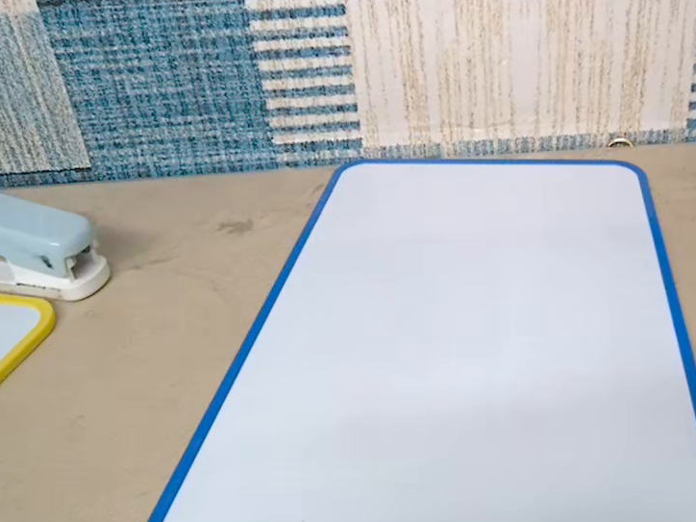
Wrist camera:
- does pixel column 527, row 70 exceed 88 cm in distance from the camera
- nope
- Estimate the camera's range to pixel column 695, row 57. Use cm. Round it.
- 43 cm
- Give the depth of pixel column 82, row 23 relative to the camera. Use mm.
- 500 mm
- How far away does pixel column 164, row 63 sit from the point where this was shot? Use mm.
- 506 mm
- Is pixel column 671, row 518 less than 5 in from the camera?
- nope
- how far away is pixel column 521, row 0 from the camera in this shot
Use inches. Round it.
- 17 in
